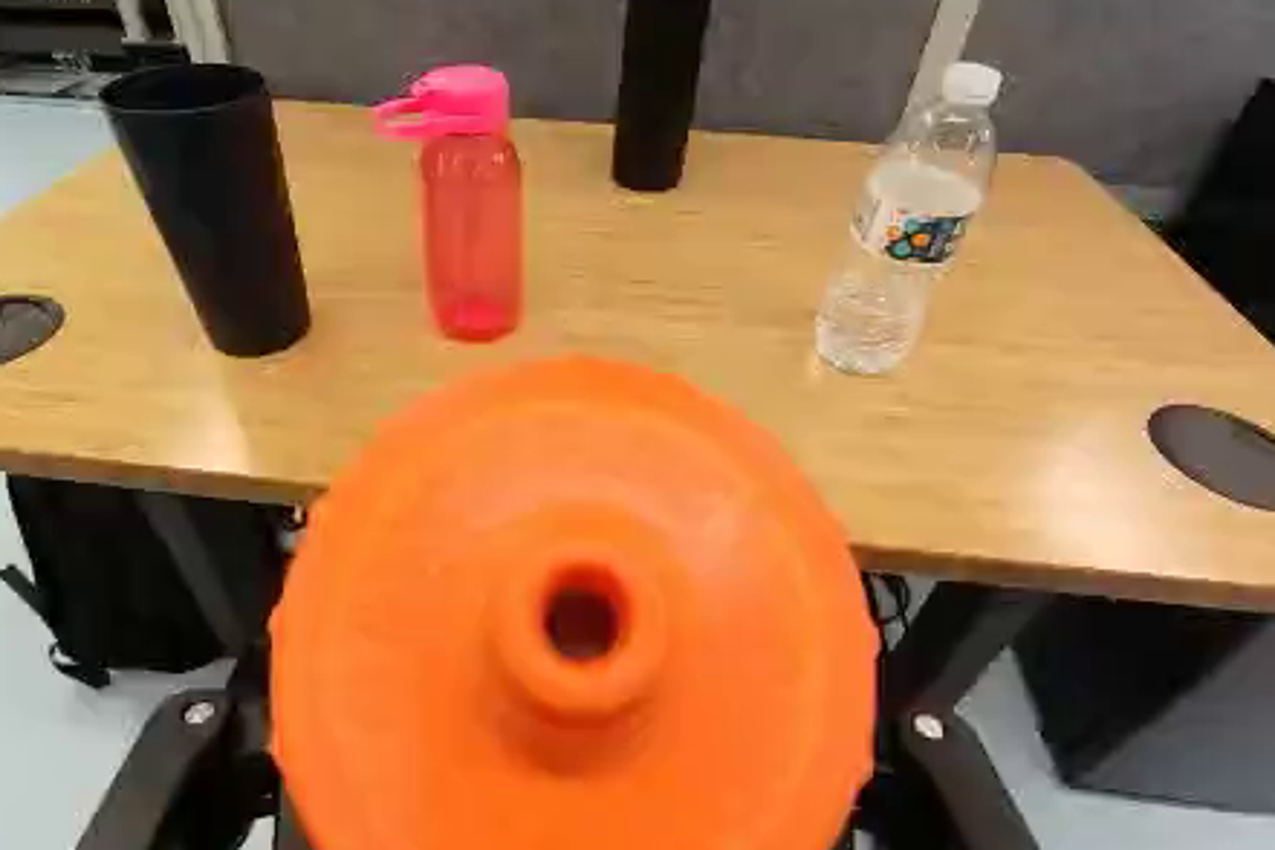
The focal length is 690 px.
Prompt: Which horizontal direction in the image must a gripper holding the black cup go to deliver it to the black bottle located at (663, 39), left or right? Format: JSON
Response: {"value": "right"}

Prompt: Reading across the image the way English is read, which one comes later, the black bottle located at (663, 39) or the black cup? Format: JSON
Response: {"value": "the black bottle"}

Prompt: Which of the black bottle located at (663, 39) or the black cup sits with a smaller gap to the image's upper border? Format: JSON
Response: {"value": "the black bottle"}

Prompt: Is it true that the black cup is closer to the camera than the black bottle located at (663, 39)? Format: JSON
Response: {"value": "yes"}

